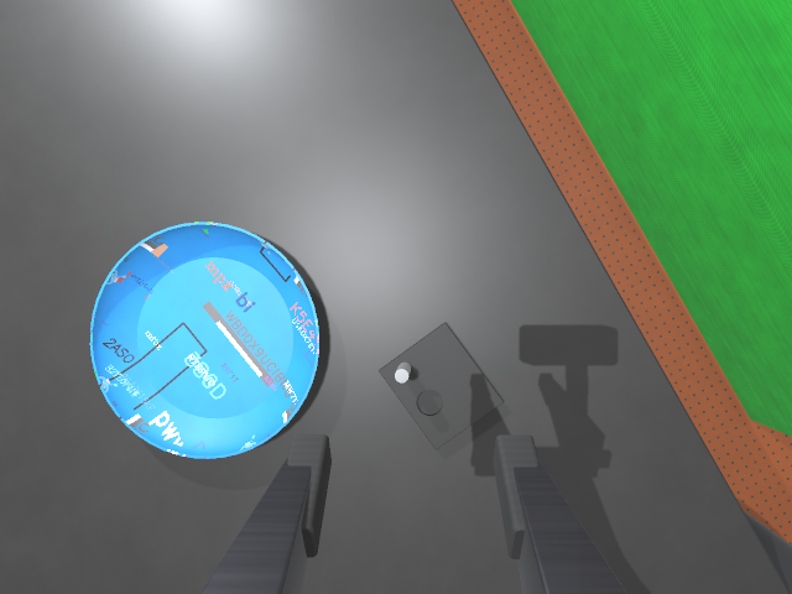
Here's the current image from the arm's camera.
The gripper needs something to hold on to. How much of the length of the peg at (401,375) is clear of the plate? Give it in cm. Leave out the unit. 4
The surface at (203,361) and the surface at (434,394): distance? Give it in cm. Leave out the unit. 21
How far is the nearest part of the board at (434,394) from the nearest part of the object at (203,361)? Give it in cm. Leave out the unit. 5
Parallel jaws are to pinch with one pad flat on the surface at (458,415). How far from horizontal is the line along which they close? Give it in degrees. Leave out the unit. 90
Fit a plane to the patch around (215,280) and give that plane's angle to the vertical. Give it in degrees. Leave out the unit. 90
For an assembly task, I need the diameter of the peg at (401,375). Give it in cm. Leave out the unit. 1
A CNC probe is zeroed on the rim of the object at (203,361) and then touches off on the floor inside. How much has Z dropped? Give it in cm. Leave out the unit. 2
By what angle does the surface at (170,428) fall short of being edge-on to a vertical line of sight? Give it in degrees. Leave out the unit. 53
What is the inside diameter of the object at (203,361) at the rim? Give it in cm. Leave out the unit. 20
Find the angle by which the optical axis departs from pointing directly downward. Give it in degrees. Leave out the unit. 5
